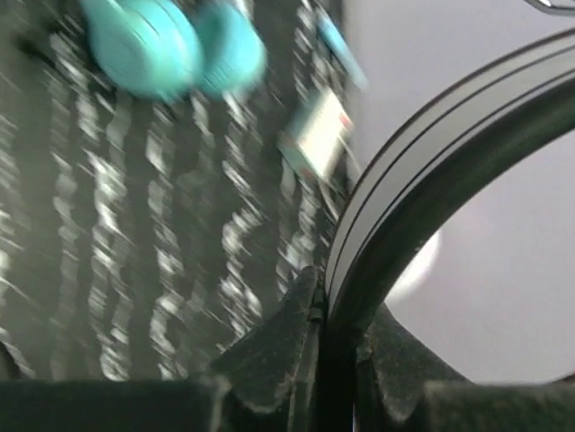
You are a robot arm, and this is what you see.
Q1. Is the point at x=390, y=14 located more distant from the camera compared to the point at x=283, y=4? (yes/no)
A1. Yes.

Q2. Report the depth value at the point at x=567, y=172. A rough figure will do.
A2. 661 mm.

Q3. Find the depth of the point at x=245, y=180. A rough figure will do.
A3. 632 mm.

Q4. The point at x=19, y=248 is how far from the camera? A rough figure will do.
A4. 433 mm.

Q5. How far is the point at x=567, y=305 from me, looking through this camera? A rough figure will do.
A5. 651 mm.

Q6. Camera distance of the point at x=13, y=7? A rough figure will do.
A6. 443 mm.

